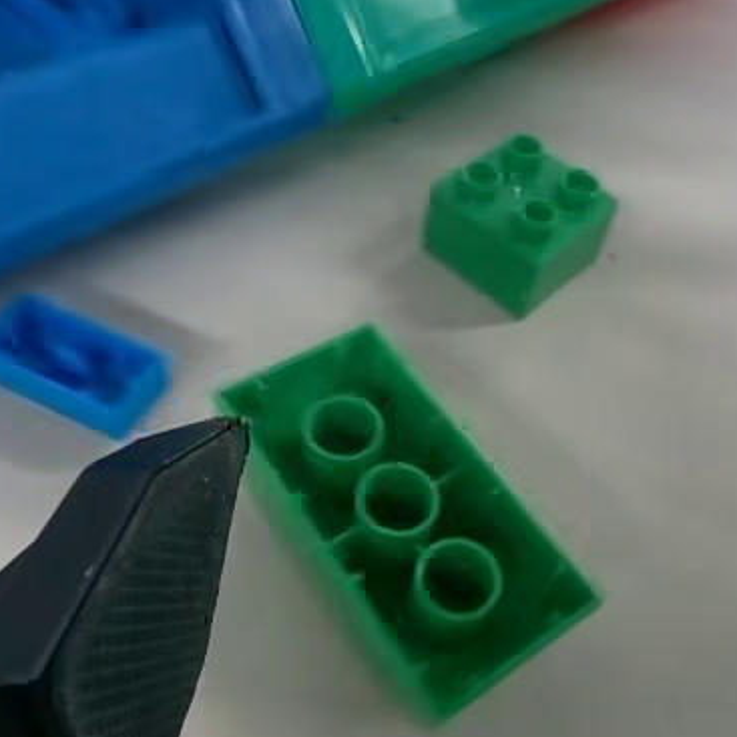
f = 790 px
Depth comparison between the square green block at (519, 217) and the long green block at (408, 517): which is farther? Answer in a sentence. Of the pair the square green block at (519, 217) and the long green block at (408, 517), the one farther out is the square green block.
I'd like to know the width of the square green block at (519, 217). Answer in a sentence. Side to side, the width of the square green block at (519, 217) is about 1.5 inches.
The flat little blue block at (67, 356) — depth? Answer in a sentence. Along the camera's viewing axis, the flat little blue block at (67, 356) is 6.0 inches out.
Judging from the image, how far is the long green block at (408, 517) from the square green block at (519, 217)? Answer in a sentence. Between the long green block at (408, 517) and the square green block at (519, 217), the distance is 3.0 inches.
